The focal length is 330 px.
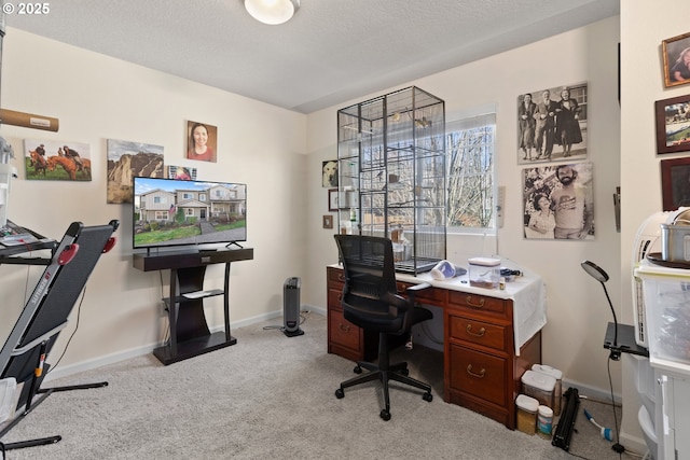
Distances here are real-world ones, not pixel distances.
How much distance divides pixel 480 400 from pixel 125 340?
9.87 feet

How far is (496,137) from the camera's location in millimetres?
2729

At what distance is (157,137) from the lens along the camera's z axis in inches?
124

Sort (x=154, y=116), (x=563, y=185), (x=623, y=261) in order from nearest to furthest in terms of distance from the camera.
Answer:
1. (x=623, y=261)
2. (x=563, y=185)
3. (x=154, y=116)

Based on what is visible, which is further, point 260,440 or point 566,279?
point 566,279

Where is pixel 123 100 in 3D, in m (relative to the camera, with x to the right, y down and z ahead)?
(-1.99, -1.16, 2.92)

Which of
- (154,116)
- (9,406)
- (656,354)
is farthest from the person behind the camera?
(154,116)

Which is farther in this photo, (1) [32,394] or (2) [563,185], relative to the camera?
(2) [563,185]

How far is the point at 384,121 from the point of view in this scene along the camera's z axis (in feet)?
9.18

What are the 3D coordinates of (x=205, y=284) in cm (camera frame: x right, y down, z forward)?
(-150, 59, 350)

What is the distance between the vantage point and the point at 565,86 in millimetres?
2410

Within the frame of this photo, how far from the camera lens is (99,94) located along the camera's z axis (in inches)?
110

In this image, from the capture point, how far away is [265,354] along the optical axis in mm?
3029

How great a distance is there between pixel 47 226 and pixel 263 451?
241 cm

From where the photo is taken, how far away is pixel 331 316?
9.89 feet

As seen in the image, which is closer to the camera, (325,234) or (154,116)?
(154,116)

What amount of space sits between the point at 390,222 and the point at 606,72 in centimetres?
183

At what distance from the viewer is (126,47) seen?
2.67 meters

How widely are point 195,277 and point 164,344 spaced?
719mm

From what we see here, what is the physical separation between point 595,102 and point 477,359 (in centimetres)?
198

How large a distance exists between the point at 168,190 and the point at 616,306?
12.0 ft

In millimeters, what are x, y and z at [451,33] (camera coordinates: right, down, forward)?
(799, -1477, 2447)

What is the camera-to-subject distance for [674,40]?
1633 mm
